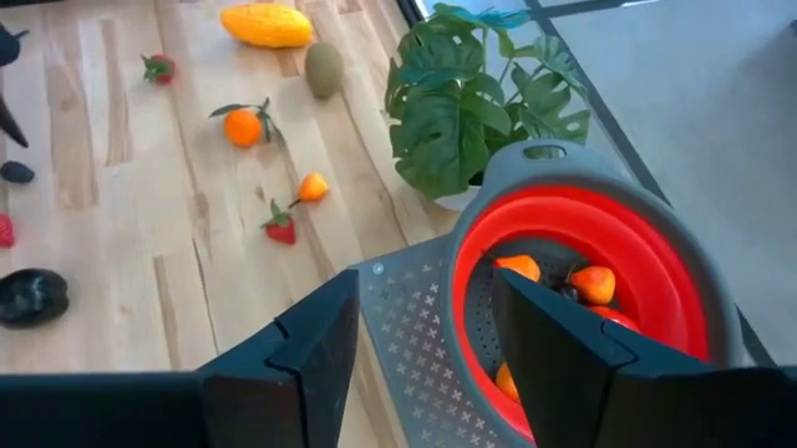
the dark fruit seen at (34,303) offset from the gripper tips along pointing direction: 0.22 m
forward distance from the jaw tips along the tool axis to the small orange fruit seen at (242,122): 0.39 m
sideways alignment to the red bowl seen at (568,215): 0.12 m right
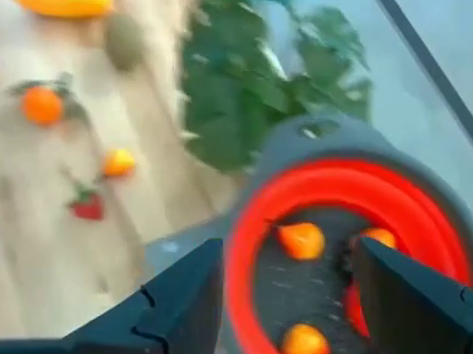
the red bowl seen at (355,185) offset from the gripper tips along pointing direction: 0.21 m
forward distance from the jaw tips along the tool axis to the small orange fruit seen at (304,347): 0.14 m
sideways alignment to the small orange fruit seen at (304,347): 0.02 m right
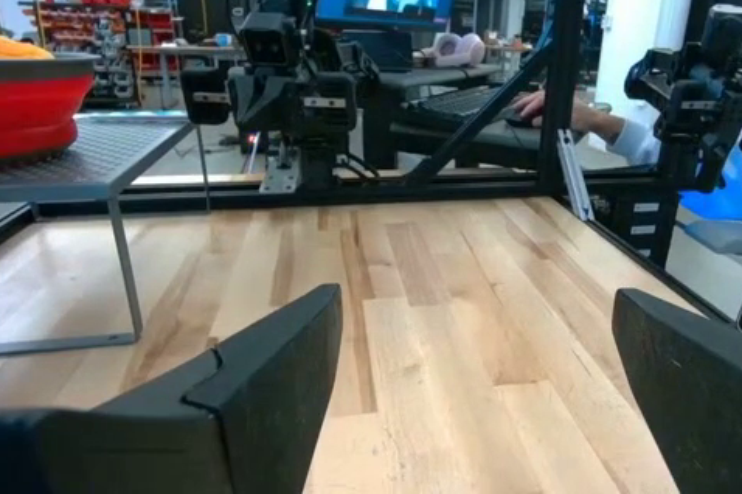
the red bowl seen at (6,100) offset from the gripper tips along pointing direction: 0.27 m
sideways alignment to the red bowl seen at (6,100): 0.32 m left
